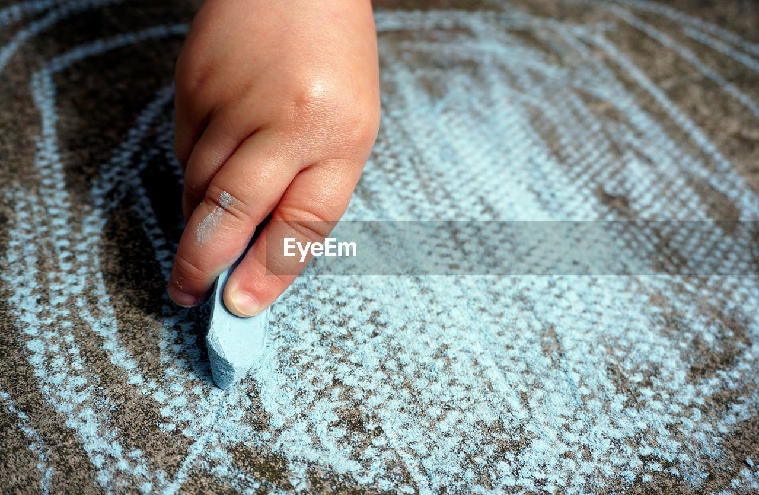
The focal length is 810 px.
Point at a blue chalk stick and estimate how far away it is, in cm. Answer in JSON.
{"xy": [233, 338], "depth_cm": 19.7}
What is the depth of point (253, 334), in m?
0.202
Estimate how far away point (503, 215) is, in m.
0.262
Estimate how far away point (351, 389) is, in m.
0.206
